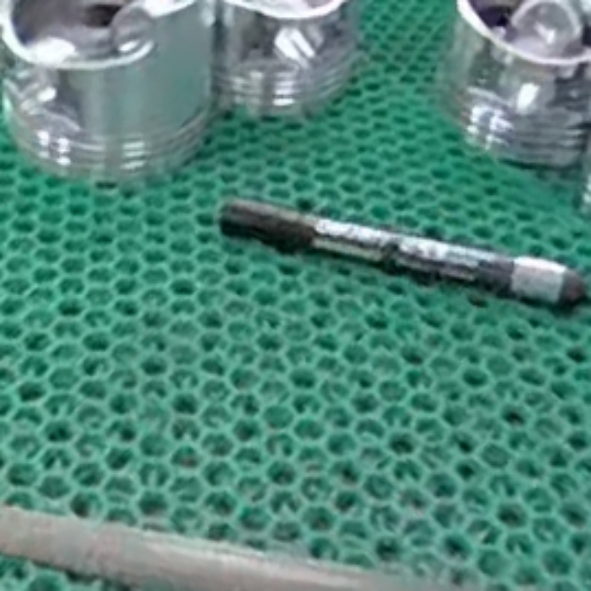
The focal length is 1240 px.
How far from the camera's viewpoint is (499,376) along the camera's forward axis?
0.448 metres

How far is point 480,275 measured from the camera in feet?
1.540

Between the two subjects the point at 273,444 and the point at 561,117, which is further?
the point at 561,117

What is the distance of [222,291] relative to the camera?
469mm

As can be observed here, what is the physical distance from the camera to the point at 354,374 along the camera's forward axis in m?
0.443

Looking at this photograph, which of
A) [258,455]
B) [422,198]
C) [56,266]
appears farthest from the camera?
[422,198]

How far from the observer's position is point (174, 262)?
1.568 feet

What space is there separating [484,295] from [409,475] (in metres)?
0.094

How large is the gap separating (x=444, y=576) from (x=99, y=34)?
0.295 meters

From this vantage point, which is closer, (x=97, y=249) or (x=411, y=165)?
(x=97, y=249)

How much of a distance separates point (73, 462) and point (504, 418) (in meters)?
0.146

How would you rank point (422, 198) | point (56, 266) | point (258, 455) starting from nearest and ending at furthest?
1. point (258, 455)
2. point (56, 266)
3. point (422, 198)

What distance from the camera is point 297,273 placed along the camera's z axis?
1.572 ft

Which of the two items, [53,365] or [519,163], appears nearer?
[53,365]

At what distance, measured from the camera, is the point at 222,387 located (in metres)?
0.432

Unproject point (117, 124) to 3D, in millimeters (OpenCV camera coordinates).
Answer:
(-74, -71, 514)

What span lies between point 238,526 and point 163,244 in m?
0.136

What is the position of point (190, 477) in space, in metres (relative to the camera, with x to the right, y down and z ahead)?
(-0.034, 0.058, 0.403)

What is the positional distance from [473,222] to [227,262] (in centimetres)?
10.7

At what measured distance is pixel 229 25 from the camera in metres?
0.532

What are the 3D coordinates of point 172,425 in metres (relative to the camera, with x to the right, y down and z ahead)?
(-0.041, 0.043, 0.418)

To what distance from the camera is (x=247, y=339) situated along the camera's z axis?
45.2 cm

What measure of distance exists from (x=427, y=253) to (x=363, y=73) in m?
0.161
